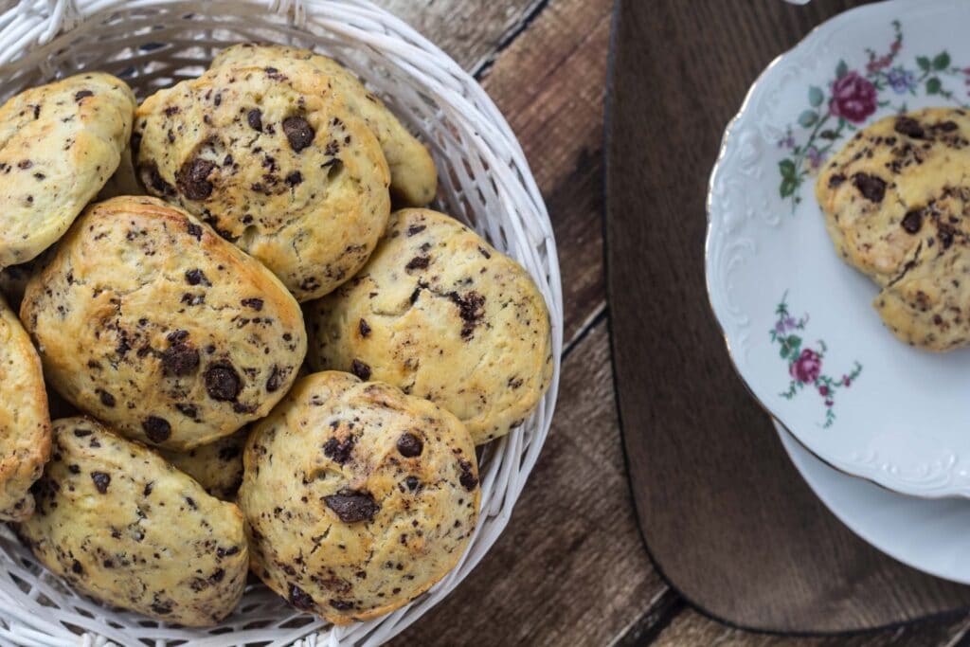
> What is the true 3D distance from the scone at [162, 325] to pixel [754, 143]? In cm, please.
24.3
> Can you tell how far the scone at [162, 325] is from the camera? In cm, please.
40.4
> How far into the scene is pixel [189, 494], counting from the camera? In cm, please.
41.6
